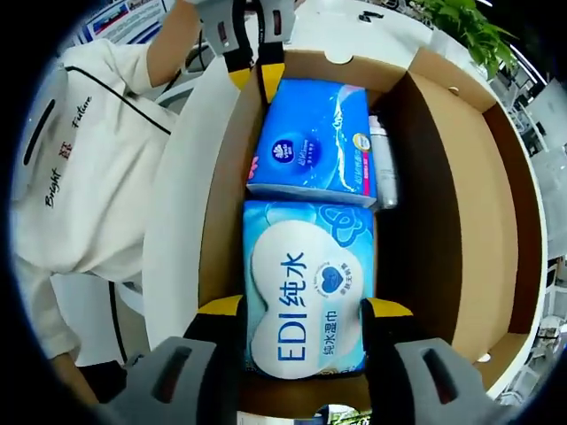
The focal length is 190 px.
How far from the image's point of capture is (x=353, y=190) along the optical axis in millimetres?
128

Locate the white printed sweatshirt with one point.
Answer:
[80, 168]

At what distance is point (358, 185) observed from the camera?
0.129 metres

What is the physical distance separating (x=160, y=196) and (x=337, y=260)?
0.216 metres

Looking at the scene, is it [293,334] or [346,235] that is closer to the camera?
[293,334]

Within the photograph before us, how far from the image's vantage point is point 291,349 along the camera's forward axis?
9.7 cm

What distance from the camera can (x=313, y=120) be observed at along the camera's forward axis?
141 millimetres

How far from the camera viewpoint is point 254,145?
0.146 m

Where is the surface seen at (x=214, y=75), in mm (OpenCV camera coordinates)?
(-152, -255, 242)

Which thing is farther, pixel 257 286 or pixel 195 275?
pixel 195 275

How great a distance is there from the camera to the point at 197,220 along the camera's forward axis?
0.179m

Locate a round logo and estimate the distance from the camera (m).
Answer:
[283, 151], 0.133 m

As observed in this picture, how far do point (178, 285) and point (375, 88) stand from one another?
30.7cm

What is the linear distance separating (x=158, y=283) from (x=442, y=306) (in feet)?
0.901

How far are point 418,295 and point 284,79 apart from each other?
24.3 cm

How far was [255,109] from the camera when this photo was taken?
0.458 feet

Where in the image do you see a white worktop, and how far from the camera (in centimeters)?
(177, 230), 17.6 centimeters

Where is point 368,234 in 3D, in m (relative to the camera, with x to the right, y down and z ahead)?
(0.051, 0.013, 0.128)

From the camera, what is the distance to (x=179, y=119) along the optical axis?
0.215m

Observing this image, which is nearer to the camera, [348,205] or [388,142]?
[348,205]

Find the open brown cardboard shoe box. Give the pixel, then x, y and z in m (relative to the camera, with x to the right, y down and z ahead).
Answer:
[443,221], at (0.105, 0.005, 0.105)
